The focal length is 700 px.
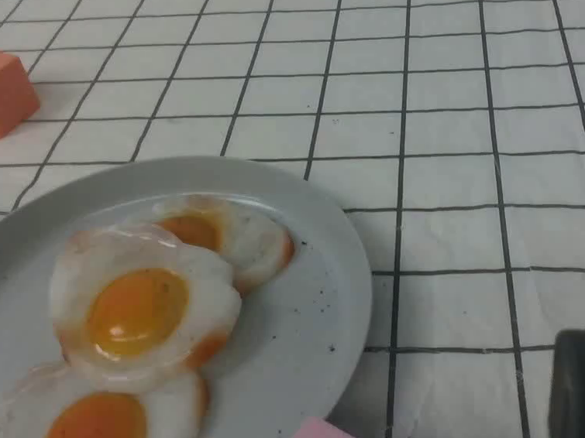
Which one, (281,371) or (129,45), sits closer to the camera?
(281,371)

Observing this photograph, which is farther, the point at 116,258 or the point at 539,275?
the point at 116,258

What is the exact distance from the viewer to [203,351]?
0.27 metres

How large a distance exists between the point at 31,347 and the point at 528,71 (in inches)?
11.44

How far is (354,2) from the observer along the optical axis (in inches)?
18.91

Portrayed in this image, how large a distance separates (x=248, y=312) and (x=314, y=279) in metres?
0.03

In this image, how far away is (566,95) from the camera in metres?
0.37

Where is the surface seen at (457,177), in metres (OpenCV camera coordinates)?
(0.080, -0.020, 0.336)

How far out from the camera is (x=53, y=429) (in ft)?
0.86

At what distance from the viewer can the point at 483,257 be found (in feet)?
0.97

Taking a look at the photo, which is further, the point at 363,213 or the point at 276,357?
the point at 363,213

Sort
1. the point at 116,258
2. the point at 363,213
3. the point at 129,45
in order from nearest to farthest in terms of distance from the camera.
the point at 116,258
the point at 363,213
the point at 129,45

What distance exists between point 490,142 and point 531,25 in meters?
0.12

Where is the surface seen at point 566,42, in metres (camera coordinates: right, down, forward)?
(0.164, -0.106, 0.408)

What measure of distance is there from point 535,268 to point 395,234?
6.4 cm

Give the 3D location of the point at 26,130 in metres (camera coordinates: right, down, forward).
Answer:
(-0.149, -0.051, 0.422)

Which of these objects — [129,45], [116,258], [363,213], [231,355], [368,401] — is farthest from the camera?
[129,45]

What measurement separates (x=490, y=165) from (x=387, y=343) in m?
0.12

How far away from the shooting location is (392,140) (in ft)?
1.20

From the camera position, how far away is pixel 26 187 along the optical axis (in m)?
0.38

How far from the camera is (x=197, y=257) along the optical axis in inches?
11.82

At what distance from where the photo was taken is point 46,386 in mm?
279

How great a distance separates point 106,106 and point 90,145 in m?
0.04
